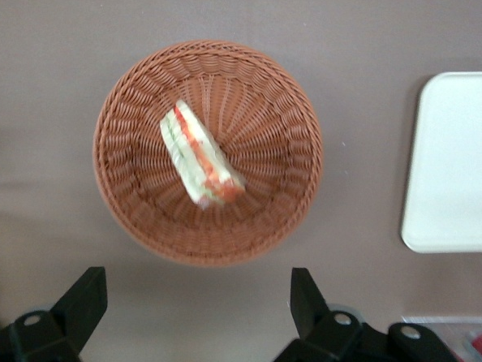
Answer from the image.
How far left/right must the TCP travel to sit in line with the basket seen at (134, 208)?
Left by 4.4 in.
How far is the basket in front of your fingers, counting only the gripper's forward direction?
10.8 in.
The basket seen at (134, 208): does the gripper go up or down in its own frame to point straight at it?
Down.
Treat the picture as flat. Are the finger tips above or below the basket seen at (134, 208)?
Below.
